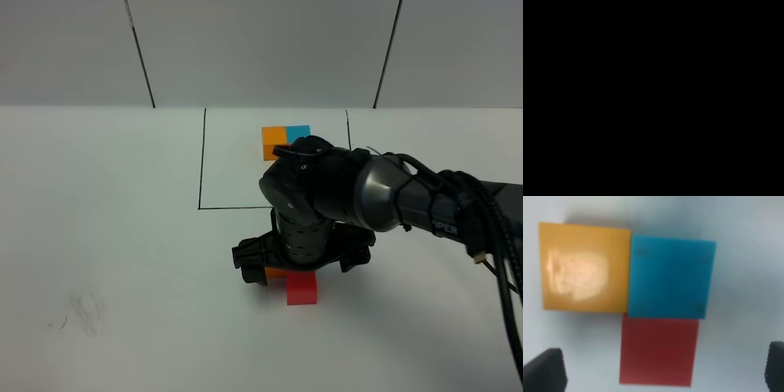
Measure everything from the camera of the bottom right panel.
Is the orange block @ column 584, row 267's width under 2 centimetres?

no

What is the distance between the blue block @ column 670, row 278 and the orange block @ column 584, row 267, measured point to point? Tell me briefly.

About 4.2 centimetres.

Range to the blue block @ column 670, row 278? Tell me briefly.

The camera is 12.2 centimetres from the blue block @ column 670, row 278.

